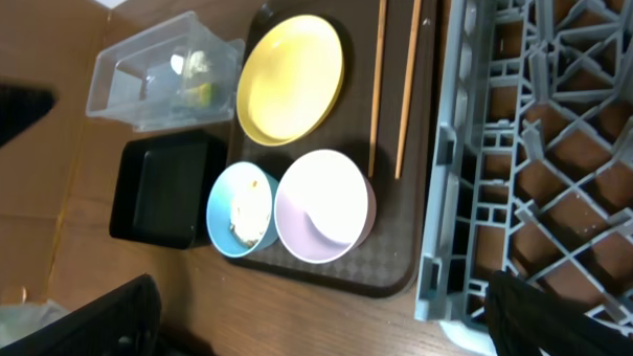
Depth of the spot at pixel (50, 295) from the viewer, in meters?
0.832 m

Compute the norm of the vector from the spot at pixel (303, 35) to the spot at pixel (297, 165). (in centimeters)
20.4 cm

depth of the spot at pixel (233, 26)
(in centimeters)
58.7 cm

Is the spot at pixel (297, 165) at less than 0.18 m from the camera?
no

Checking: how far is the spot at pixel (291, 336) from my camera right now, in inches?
15.9 in

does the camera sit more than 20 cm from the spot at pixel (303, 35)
yes

